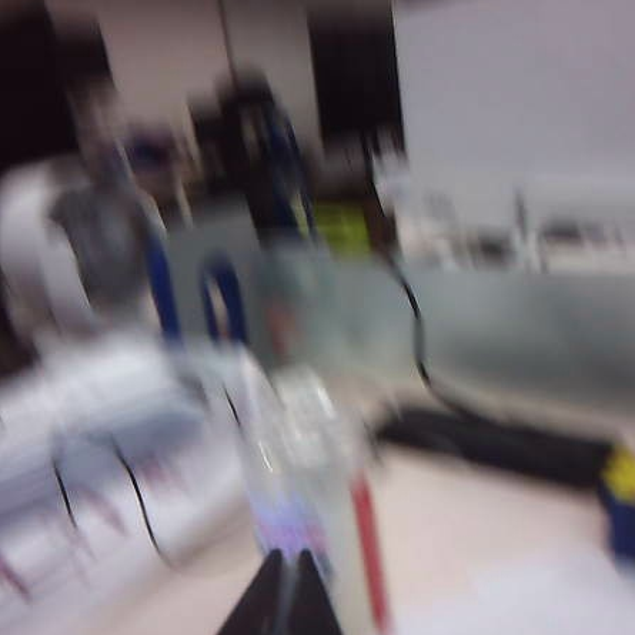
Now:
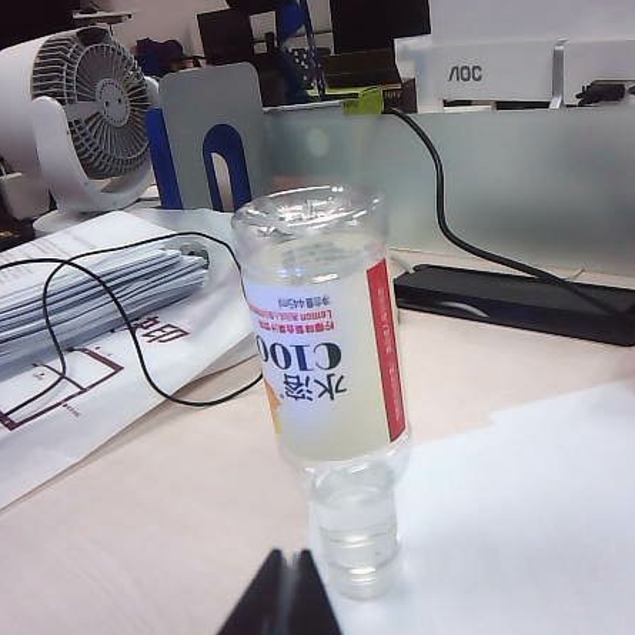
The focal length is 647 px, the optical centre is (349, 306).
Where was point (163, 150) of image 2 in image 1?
[164, 284]
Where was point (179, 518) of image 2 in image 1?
out of view
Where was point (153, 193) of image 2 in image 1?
[151, 312]
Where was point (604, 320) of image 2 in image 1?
[566, 464]
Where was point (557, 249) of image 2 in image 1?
[525, 384]
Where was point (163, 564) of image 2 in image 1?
out of view
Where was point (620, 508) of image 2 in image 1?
out of view
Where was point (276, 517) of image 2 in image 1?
out of view
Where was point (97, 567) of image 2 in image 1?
out of view
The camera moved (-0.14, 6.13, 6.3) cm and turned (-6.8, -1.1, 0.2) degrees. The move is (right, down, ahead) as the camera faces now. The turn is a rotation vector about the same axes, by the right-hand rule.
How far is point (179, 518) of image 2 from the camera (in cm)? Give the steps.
Match in image 1: out of view, so can't triangulate
Depth by eye ≈ 40.0 cm
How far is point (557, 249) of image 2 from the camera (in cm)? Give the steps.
Match in image 1: (525, 384)
Lens distortion: small
Without the rotation = (525, 384) rotated by (6.8, 1.1, -0.2) degrees = (537, 306)
Parallax in y = 306 - 249 = 57 px
Pixels from centre = 306 - 306 = 0 px
Depth = (focal length × move down - pixels from centre × move ahead) / parallax = (647 × 6.13 - 0 × 6.3) / 57 = (3966.11 - 0) / 57 = 3966.11 / 57 = 69.6 cm
